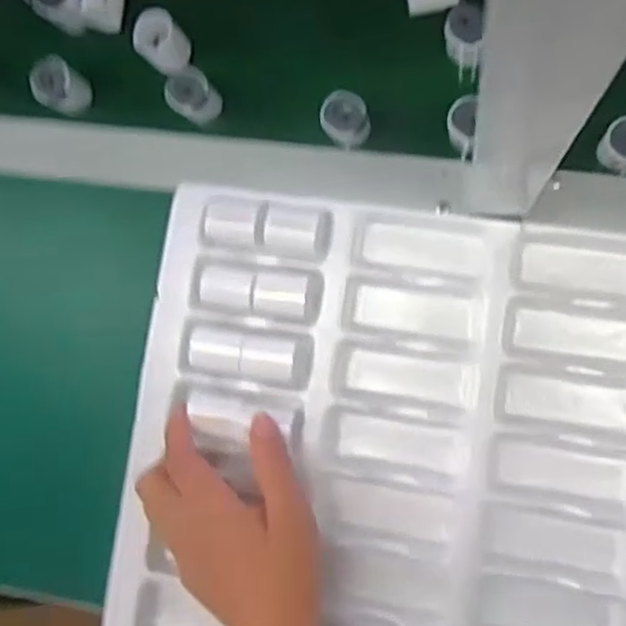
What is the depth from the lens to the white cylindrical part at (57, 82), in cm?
54.5
